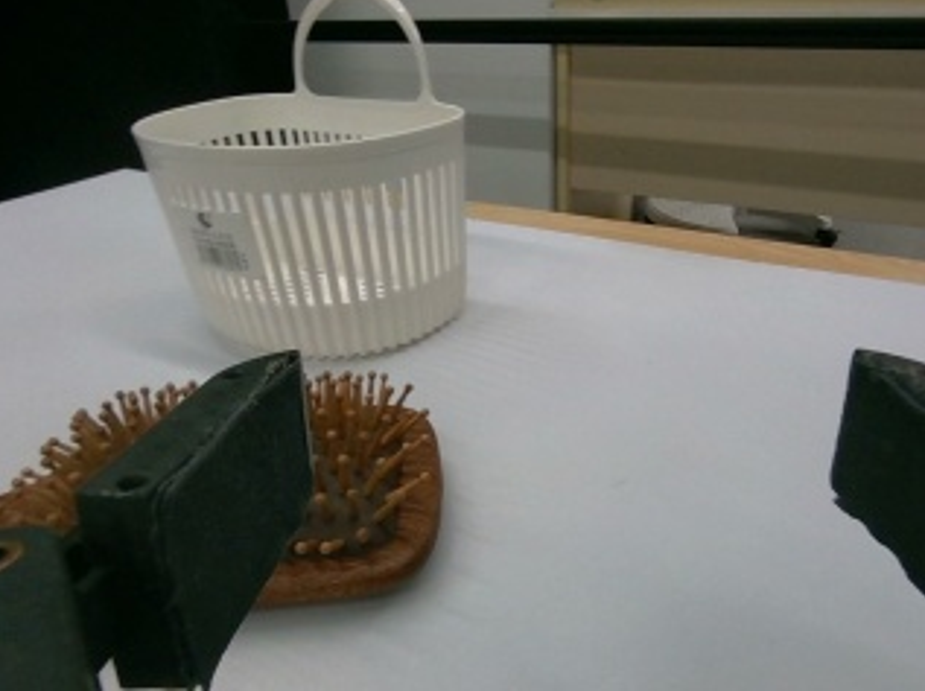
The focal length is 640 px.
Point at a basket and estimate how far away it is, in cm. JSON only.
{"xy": [307, 179], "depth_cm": 24.9}
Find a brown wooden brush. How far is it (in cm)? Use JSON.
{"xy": [366, 537], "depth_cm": 17.6}
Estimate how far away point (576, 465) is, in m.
0.23
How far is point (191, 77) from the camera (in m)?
1.48
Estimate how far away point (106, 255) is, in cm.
42.6
